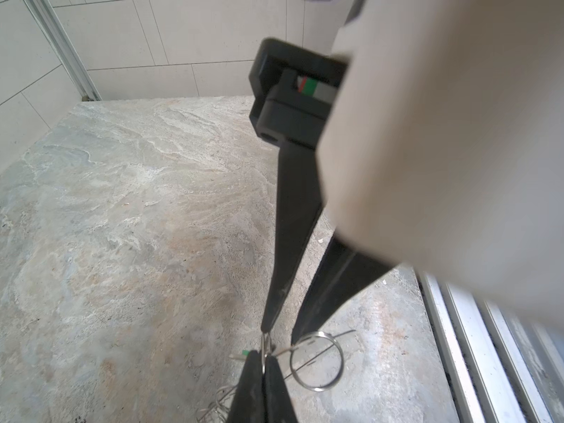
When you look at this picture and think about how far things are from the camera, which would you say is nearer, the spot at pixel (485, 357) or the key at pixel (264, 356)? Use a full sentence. In the depth comparison of the spot at pixel (485, 357) and the key at pixel (264, 356), the closer one is the key at pixel (264, 356).
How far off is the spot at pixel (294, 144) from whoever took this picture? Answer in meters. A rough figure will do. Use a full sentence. The spot at pixel (294, 144) appears at a camera distance of 0.08 m.
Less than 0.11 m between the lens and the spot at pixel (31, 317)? nope
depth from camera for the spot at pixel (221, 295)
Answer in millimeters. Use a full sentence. From where the picture was taken, the spot at pixel (221, 295) is about 264 mm away.
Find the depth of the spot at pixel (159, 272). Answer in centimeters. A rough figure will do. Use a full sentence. The z-distance from the camera to the spot at pixel (159, 272) is 28 cm.
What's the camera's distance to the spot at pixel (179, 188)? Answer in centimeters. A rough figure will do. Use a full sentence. The spot at pixel (179, 188) has a depth from the camera of 38 cm.
